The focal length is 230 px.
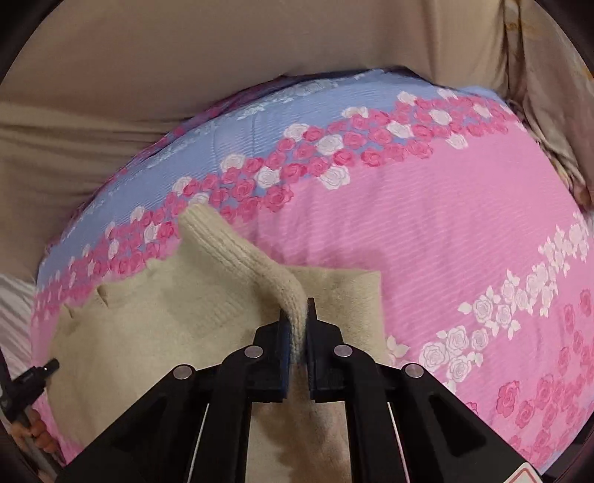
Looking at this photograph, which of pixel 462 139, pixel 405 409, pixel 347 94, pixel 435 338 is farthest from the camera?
pixel 347 94

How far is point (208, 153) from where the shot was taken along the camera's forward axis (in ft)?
1.065

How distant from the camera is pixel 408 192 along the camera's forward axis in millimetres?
221

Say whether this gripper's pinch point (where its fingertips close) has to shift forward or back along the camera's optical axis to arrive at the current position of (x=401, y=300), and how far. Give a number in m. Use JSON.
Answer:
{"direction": "forward", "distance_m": 0.048}

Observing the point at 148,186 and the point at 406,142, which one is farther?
the point at 148,186

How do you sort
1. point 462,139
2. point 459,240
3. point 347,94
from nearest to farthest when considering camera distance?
point 459,240
point 462,139
point 347,94

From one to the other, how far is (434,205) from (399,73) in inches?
12.15

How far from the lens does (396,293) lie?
18.1 centimetres

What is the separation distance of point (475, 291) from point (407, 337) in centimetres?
8.0

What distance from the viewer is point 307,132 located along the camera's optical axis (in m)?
0.294

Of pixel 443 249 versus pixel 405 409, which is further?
pixel 443 249

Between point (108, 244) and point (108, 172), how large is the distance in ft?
0.889

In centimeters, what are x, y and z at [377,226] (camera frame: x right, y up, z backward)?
(7.6, 2.3, -21.3)

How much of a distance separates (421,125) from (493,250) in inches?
7.87

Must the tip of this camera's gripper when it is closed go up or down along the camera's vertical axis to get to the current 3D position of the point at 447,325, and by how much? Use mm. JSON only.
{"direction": "down", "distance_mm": 26}

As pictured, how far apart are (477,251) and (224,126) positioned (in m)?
0.413

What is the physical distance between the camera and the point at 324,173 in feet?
0.837

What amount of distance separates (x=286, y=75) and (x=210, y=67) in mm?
149

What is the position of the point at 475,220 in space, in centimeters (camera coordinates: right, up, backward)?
(18.7, 3.2, -18.8)

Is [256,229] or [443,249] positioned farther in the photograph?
[256,229]

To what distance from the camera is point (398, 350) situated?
6.29 inches

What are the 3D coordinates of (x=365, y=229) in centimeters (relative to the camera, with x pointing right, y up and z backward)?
(6.5, 2.0, -21.4)

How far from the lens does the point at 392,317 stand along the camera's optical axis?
17.3 centimetres

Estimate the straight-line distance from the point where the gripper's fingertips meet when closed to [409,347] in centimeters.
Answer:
10.2

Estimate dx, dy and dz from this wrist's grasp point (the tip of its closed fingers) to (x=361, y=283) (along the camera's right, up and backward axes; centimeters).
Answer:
(5.0, 1.0, -4.9)

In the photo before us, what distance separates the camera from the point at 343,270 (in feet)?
0.640

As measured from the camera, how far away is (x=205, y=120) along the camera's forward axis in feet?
1.345
